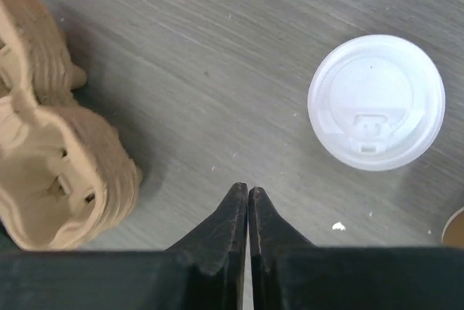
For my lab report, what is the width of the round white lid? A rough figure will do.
About 93 millimetres.
